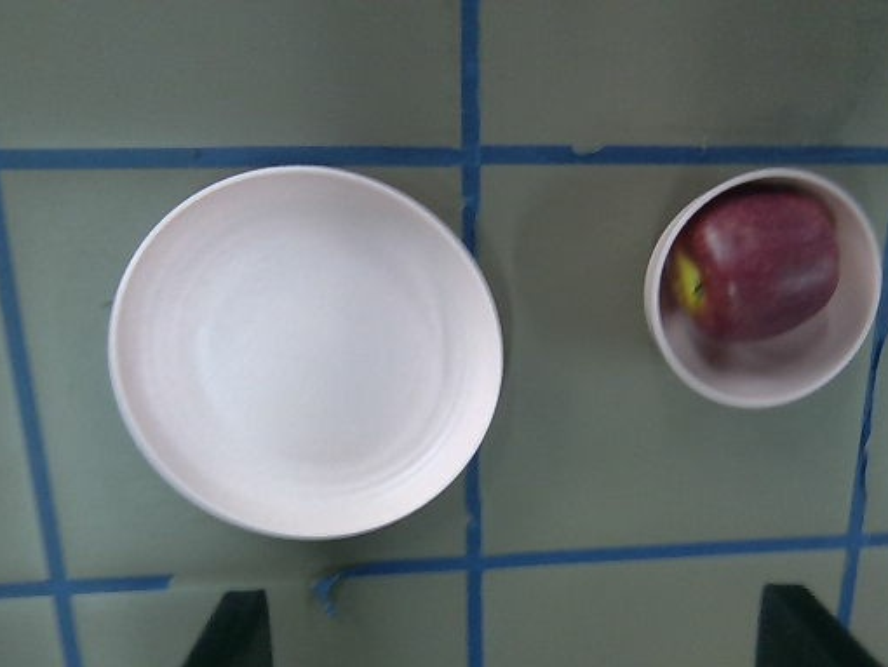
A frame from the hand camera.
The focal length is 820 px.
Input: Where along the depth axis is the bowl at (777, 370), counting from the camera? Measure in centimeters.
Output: 44.2 centimeters.
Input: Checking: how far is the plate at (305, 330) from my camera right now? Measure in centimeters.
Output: 43.4 centimeters.
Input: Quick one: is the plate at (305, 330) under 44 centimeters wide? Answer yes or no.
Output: Yes.
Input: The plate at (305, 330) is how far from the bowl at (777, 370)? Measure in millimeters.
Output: 255 millimeters.
